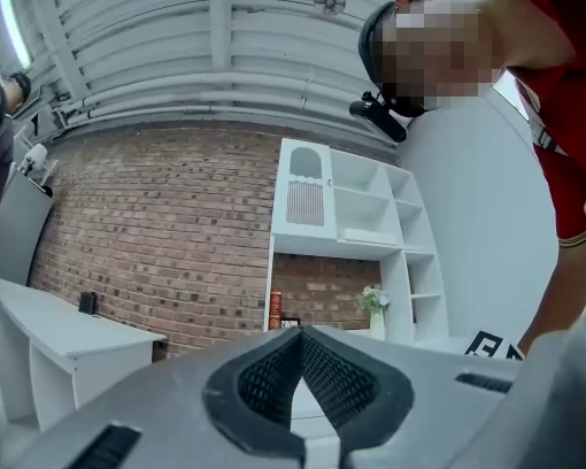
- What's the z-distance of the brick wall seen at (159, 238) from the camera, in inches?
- I'd say 37.8 in.
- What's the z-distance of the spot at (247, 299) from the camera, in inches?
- I'd say 36.3 in.
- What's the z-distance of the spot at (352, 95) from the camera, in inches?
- I'd say 48.0 in.
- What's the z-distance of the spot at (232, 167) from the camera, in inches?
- I'd say 50.0 in.
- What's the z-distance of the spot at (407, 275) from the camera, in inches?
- I'd say 31.6 in.
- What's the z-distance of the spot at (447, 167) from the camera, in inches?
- I'd say 44.9 in.
